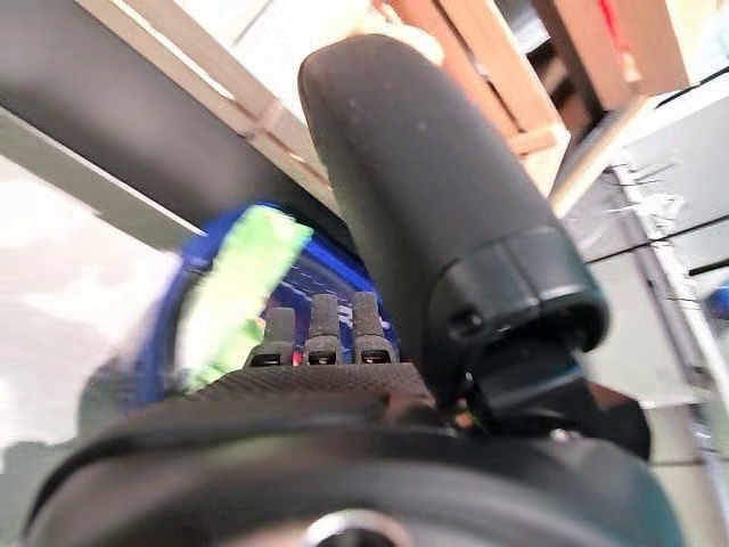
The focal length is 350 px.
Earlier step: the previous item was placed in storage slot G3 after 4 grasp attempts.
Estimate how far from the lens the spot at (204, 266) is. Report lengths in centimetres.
approximately 34.8 centimetres
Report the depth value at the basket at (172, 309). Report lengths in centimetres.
approximately 31.8 centimetres
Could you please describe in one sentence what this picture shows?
A black robotic hand is seen close up, with a bright blue object and a light green item beyond its fingers, and slatted wooden structures near the top.
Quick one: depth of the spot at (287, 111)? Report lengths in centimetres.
approximately 33.5 centimetres
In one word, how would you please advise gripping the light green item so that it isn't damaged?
Gently
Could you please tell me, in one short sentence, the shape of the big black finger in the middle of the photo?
It is long with a rounded tip.
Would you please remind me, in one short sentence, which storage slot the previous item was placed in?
The previous item was placed in storage slot G3.
